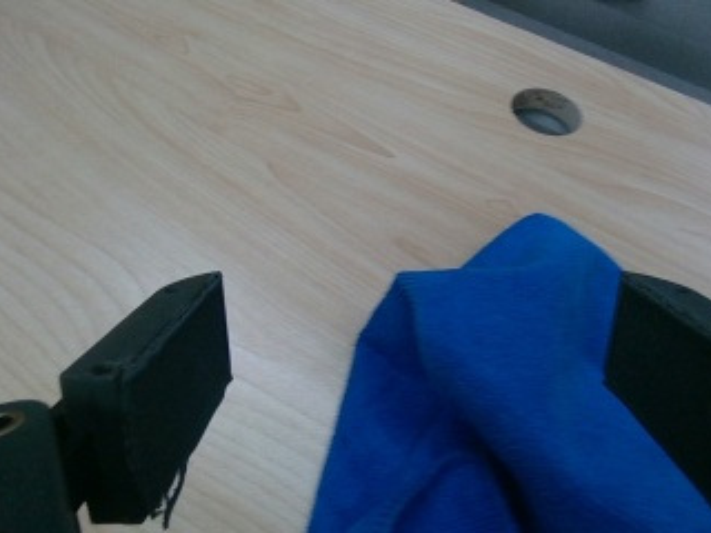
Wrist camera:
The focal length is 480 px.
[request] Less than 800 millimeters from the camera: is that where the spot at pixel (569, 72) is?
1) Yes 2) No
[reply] 1) Yes
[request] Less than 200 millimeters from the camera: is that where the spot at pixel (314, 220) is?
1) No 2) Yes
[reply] 1) No
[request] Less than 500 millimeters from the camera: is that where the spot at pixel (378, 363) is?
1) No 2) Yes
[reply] 2) Yes
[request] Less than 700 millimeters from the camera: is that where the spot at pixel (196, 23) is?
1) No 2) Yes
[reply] 2) Yes
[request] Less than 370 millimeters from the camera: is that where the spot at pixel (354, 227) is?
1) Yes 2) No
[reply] 1) Yes
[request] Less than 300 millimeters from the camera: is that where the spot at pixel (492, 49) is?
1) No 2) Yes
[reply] 1) No
